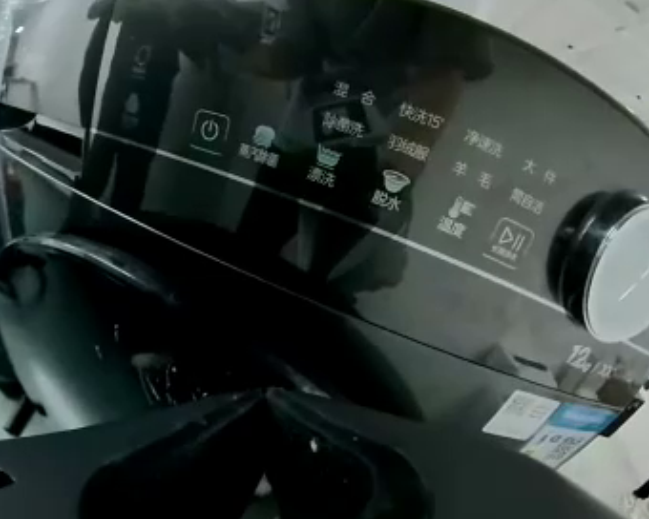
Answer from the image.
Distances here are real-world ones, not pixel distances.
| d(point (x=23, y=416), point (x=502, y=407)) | 90.4 cm. |
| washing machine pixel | (x=405, y=109) |
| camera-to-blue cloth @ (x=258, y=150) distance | Not found. |
